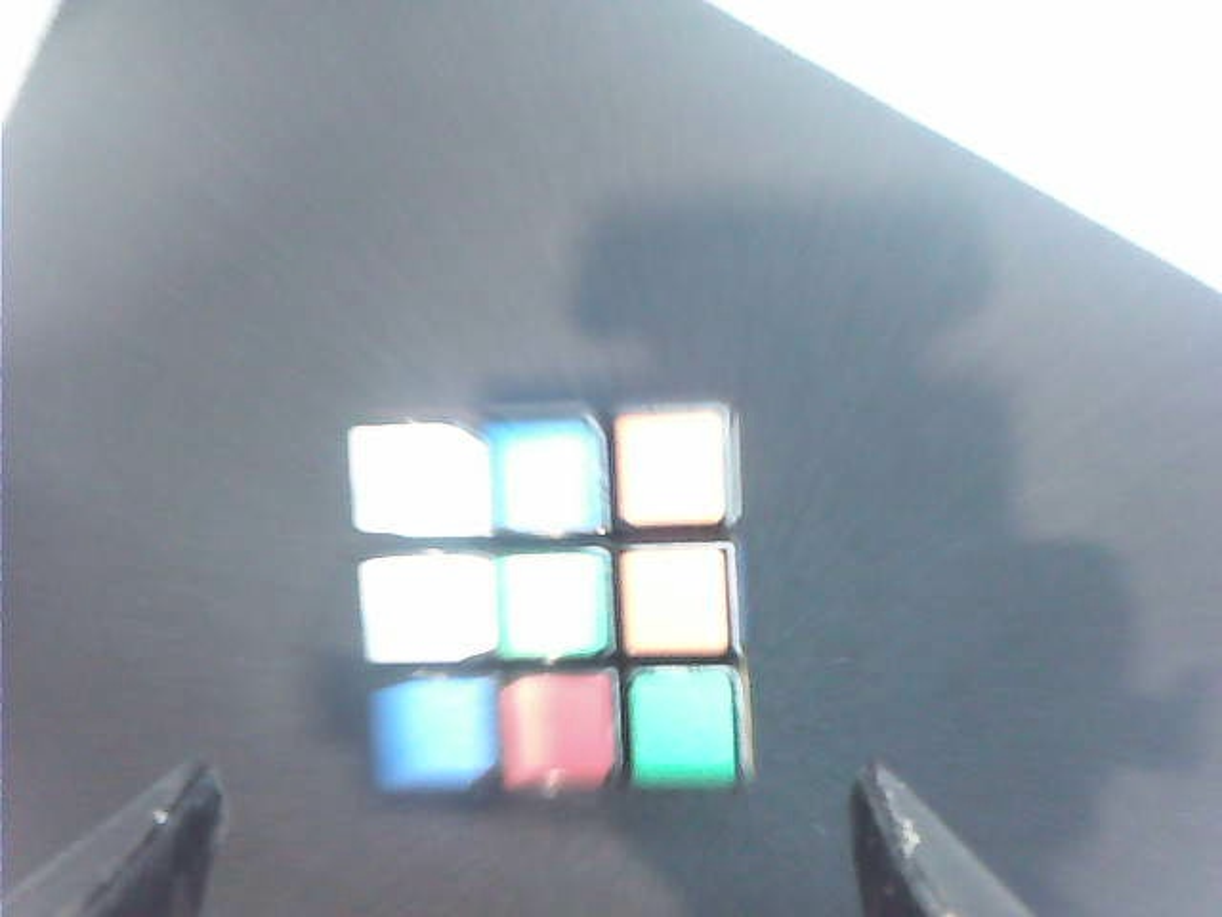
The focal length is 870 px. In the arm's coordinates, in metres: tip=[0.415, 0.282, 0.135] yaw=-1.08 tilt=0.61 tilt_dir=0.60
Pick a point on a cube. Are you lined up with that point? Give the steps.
Cube: pixel (550, 598)
Spot straight below the gripper: (589, 705)
Gap right in the picture ≈ -0.007 m
Gap up in the picture ≈ 0.017 m
Picture right, in the arm's axes = (cos(yaw), sin(yaw)) = (cos(-1.08), sin(-1.08)) = (0.471, -0.882)
Picture up, in the arm's axes = (-sin(yaw), cos(yaw)) = (0.882, 0.471)
Move = gap right · picture right + gap up · picture up = -0.007 · (0.471, -0.882) + 0.017 · (0.882, 0.471) = (0.012, 0.014) m
New position = tip + move = (0.415, 0.282) + (0.012, 0.014) = (0.427, 0.296) m
Length of the move = √(0.012² + 0.014²) = 0.018 m
Lined up (within 0.02 m)? 0.018 < 0.02, so yes
